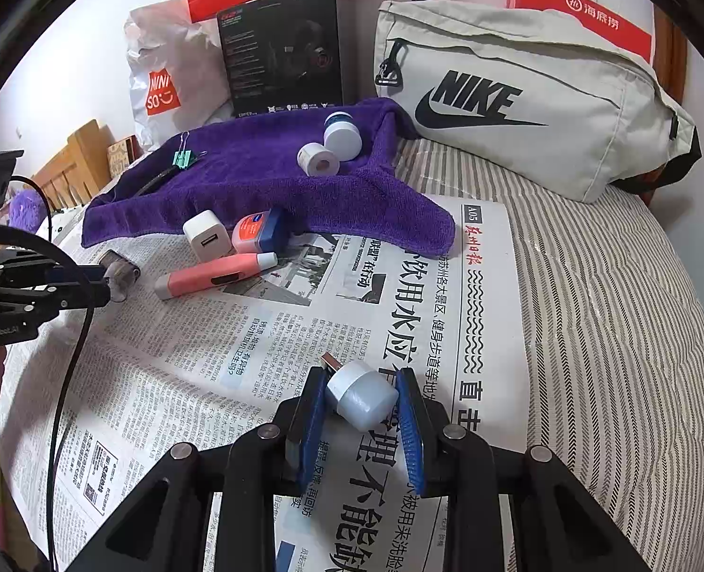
Pick the farther one: the purple towel seen at (271, 184) or the small white USB light seen at (362, 397).
(A) the purple towel
(B) the small white USB light

(A) the purple towel

What distance separates the small white USB light seen at (362, 397) from the spot at pixel (521, 331)?
(A) 0.04 m
(B) 0.09 m
(C) 0.02 m

(B) 0.09 m

The Nike bag seen at (520, 94) closer than the spot at pixel (551, 502)?
(A) Yes
(B) No

(B) No

Estimate how far from the lens the spot at pixel (306, 410) is.
(A) 0.09 m
(B) 0.13 m

(A) 0.09 m

how far is it the purple towel seen at (271, 184) to the Nike bag seen at (520, 94)
(A) 0.24 m
(B) 0.16 m

(A) 0.24 m

